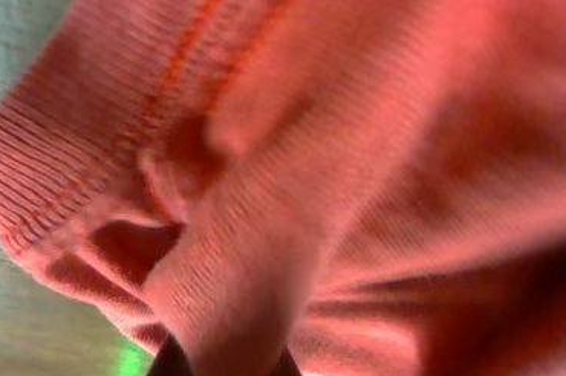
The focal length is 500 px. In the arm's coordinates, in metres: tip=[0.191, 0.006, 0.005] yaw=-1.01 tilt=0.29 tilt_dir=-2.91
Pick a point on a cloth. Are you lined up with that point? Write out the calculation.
Cloth: pixel (344, 145)
Where the gripper would land: (232, 262)
Gap right in the picture ≈ 0.017 m
Gap up in the picture ≈ 0.040 m
Picture right, in the arm's axes = (cos(yaw), sin(yaw)) = (cos(-1.01), sin(-1.01)) = (0.532, -0.847)
Picture up, in the arm's axes = (-sin(yaw), cos(yaw)) = (0.847, 0.532)
Move = gap right * picture right + gap up * picture up = 0.017 * (0.532, -0.847) + 0.040 * (0.847, 0.532) = (0.043, 0.007) m
Goal = tip + move = (0.191, 0.006) + (0.043, 0.007) = (0.234, 0.013) m
Distance to move = sqrt(0.043^2 + 0.007^2) = 0.044 m
Lined up (within 0.02 m)? 0.044 >= 0.02, so no
